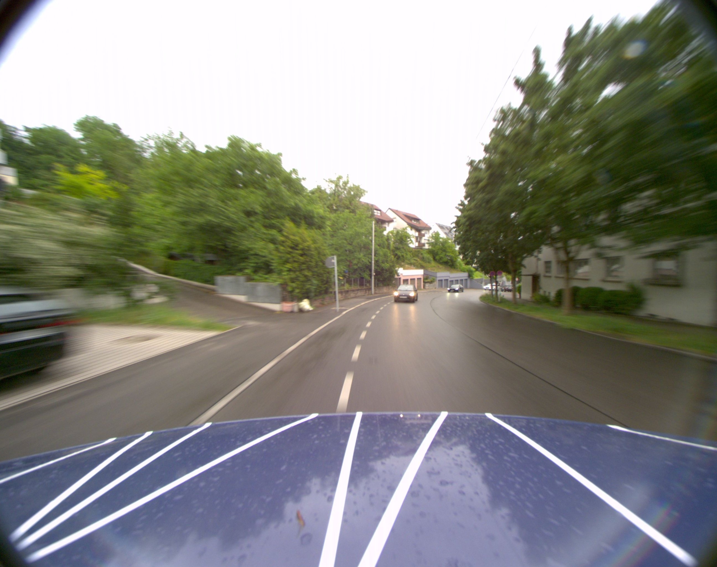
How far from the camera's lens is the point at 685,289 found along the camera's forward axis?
9696 mm

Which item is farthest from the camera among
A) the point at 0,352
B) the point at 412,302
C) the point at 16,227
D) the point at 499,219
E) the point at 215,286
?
the point at 412,302

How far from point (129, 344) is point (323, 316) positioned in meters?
7.33

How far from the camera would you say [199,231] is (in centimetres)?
1392

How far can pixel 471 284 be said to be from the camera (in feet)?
238

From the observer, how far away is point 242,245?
1439cm

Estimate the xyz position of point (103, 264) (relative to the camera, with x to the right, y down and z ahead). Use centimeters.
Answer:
(-865, -74, 850)

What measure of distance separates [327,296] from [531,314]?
12143mm

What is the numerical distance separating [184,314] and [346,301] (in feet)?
41.7

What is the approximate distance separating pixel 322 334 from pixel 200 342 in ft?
11.3

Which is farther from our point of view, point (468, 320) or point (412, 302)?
point (412, 302)

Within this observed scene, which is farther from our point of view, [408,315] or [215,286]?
[215,286]

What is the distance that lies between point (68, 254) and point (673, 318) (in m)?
22.6

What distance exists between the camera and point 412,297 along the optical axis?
20.9 metres

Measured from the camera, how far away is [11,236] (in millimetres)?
6013

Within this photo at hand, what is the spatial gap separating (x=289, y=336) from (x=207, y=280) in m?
11.4

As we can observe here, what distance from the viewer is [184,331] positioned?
24.8 ft

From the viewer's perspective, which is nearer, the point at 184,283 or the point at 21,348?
the point at 21,348

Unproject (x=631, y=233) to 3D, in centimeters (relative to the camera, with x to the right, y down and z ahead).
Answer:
(787, -152, 730)

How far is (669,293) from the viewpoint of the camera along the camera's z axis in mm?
10391

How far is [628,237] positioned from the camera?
24.2 ft

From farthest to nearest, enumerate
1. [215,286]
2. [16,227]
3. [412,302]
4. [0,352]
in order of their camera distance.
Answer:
[412,302], [215,286], [16,227], [0,352]

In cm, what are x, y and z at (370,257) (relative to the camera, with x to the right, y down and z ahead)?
(129, -351, 3078)
